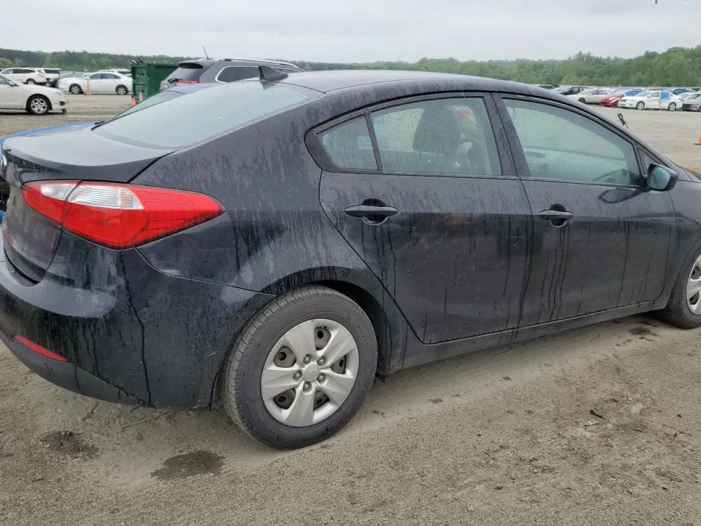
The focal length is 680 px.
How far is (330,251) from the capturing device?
9.17 ft

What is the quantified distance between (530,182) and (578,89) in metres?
58.2

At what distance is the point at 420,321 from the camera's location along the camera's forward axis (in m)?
3.16

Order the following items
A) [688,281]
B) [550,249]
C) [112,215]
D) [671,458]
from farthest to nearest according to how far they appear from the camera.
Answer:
[688,281]
[550,249]
[671,458]
[112,215]

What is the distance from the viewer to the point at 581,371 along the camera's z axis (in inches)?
149

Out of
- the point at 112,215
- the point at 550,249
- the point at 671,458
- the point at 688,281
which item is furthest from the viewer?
the point at 688,281

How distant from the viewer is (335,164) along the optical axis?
2886 millimetres

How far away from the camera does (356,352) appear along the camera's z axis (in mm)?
2966

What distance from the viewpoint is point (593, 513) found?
2.56m

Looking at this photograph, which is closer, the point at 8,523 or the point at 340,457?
the point at 8,523

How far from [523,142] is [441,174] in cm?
59

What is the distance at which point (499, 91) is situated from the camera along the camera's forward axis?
3.46 meters

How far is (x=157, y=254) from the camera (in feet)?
8.17

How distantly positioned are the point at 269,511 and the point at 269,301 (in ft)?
2.58

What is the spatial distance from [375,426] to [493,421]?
57 cm

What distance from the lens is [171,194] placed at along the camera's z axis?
8.27ft

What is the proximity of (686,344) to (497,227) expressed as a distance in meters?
1.80

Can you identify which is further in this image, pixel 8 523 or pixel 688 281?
pixel 688 281

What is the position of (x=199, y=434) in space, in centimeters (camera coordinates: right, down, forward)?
(-68, 77, 311)

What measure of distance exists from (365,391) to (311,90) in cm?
138

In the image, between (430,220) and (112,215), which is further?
(430,220)

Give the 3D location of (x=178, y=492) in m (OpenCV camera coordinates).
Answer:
(-0.66, 0.89, 2.69)

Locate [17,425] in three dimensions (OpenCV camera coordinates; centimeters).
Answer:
(-149, 73, 313)
